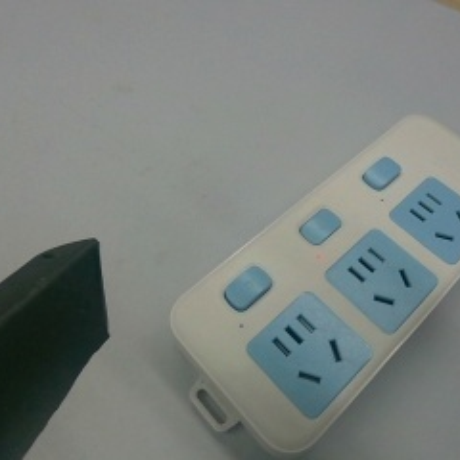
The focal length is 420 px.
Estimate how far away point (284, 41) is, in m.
0.290
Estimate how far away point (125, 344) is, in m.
0.178
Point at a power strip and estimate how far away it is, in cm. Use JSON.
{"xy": [292, 322], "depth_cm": 15.5}
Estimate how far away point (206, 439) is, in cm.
16.0
